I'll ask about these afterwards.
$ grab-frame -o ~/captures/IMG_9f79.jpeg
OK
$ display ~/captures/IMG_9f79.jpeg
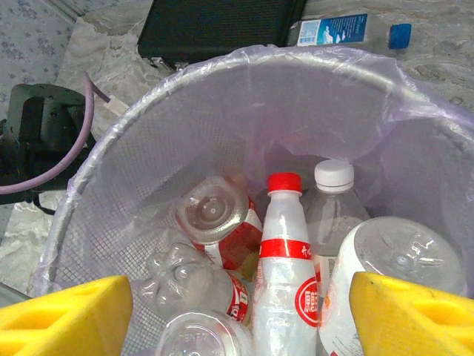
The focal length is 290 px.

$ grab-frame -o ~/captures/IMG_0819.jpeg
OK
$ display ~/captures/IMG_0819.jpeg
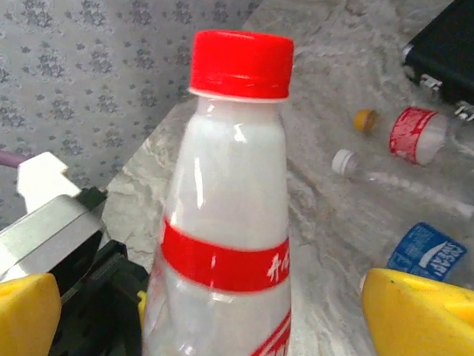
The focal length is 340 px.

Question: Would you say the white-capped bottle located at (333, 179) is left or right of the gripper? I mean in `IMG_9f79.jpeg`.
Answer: right

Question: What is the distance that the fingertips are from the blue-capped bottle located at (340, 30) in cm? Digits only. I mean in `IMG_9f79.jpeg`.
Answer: 40.3

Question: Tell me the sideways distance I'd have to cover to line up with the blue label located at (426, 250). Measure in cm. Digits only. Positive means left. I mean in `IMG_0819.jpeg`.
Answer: -20.8

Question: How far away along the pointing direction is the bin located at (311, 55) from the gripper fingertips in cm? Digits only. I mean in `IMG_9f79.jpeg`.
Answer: 8.7

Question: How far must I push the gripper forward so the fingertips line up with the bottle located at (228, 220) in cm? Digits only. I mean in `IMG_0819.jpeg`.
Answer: 1.8

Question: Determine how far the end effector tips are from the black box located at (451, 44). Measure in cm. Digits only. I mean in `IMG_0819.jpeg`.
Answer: 43.0

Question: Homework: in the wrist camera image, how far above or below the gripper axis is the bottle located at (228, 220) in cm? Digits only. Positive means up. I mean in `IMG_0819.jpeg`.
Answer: 1.0

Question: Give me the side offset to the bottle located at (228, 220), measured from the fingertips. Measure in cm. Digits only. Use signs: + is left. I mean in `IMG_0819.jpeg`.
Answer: -0.6

